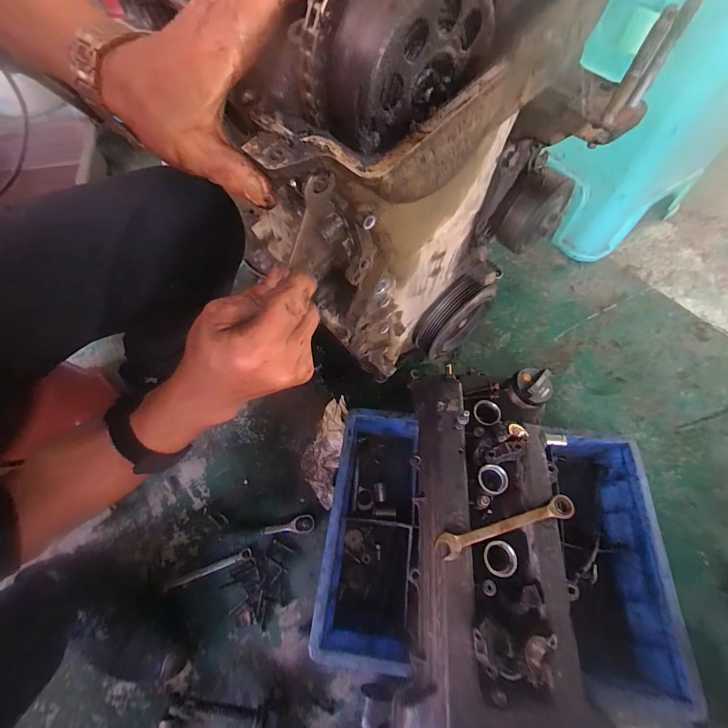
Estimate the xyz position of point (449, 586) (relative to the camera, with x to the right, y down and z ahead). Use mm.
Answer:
(91, 237, 370)

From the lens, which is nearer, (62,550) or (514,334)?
(62,550)

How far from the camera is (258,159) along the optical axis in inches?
7.14

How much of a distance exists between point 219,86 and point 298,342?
0.142m

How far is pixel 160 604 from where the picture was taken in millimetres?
508

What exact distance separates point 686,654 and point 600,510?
182mm

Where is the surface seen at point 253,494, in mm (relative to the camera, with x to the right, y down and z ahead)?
(-185, 218, 578)

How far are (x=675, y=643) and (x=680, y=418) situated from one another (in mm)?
406

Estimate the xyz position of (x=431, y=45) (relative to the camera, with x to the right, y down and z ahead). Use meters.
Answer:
(0.030, -0.142, 0.155)

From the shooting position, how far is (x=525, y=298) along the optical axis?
0.768m

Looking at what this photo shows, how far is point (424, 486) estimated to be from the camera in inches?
18.18

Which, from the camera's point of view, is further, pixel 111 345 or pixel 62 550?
pixel 111 345

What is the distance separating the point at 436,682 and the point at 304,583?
0.755ft

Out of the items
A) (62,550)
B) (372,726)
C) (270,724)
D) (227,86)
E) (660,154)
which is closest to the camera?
(227,86)

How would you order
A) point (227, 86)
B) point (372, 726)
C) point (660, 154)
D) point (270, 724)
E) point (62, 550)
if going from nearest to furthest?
point (227, 86) → point (372, 726) → point (270, 724) → point (62, 550) → point (660, 154)

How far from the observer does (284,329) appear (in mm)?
212

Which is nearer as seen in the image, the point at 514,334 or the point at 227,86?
the point at 227,86

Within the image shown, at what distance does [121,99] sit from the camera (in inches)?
7.80

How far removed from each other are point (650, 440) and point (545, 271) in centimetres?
40.2

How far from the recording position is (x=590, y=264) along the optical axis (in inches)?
31.39

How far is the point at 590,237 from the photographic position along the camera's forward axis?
0.759m

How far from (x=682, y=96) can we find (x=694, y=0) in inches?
20.32

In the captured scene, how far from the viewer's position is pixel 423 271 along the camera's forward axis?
37.4 centimetres
